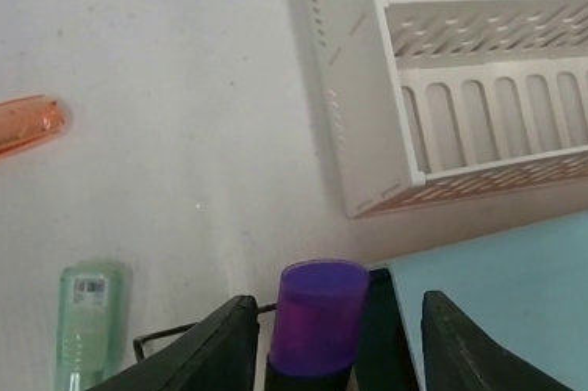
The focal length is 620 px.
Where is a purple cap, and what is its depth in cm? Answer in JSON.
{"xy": [321, 294], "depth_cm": 17.3}
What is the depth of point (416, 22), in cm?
29.5
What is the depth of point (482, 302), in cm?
19.6
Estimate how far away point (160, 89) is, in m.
0.319
